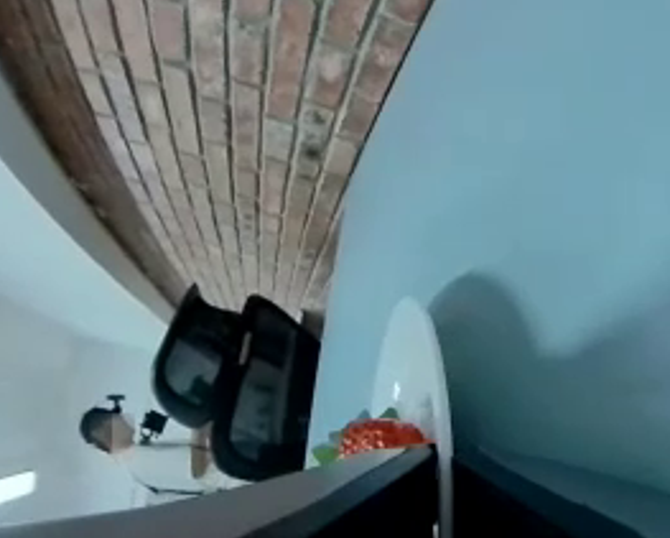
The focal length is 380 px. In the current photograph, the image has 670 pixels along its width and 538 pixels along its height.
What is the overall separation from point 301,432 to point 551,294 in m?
0.861

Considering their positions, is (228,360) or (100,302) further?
(100,302)

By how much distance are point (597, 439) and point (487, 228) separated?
0.093 m

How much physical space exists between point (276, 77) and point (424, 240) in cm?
43.4

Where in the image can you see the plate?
[408, 396]

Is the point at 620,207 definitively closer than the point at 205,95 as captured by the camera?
Yes

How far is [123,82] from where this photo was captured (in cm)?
60.3

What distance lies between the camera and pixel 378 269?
1.074 feet

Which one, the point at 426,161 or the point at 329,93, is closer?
the point at 426,161

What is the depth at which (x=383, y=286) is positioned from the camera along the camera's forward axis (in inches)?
11.71

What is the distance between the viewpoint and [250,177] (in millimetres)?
810

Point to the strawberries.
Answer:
(375,434)

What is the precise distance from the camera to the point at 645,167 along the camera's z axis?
66 millimetres

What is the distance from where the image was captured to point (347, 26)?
42.9cm

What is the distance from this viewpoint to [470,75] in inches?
7.75

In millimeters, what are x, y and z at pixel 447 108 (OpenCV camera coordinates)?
(69, -105, 229)

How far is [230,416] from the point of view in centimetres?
77.7

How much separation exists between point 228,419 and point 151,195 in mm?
572

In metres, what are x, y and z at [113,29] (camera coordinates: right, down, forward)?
(-0.340, -0.334, 0.496)
